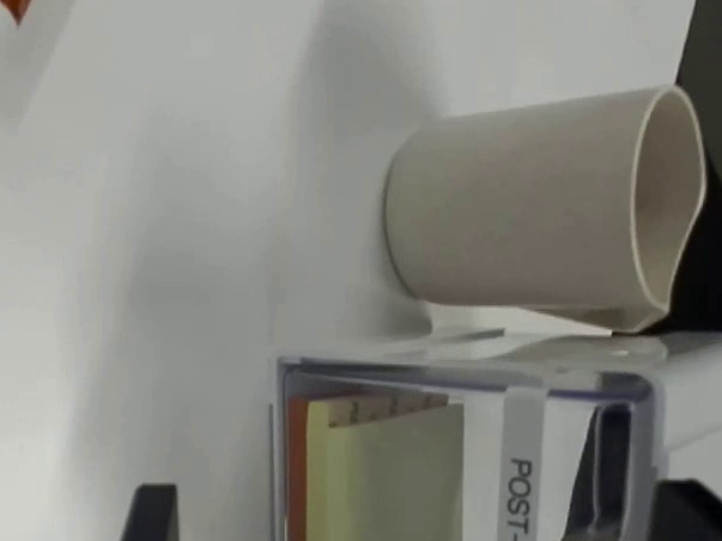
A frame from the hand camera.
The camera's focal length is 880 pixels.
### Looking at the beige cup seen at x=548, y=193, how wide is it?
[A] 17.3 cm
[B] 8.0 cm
B

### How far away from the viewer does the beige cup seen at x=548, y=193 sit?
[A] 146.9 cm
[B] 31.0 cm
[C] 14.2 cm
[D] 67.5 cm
B

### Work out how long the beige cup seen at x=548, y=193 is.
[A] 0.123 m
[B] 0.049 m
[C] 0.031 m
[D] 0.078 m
A

